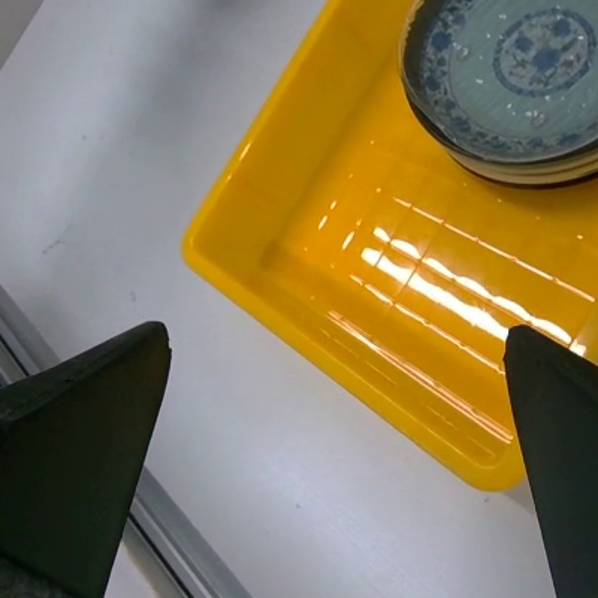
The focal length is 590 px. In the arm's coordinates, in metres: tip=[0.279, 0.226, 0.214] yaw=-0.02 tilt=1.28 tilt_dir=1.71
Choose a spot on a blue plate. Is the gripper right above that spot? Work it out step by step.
Blue plate: at (558, 33)
Spot straight below the gripper: (516, 415)
Error right in the picture ≈ 0.051 m
Error up in the picture ≈ 0.195 m
Picture right, in the arm's axes = (cos(yaw), sin(yaw)) = (cos(-0.02), sin(-0.02)) = (1.000, -0.020)
Picture up, in the arm's axes = (-sin(yaw), cos(yaw)) = (0.020, 1.000)
Move = error right × picture right + error up × picture up = 0.051 × (1.000, -0.020) + 0.195 × (0.020, 1.000) = (0.055, 0.194) m
Goal = tip + move = (0.279, 0.226) + (0.055, 0.194) = (0.334, 0.420) m
Length of the move = √(0.055² + 0.194²) = 0.202 m
Lined up (within 0.02 m)? 0.202 ≥ 0.02, so no
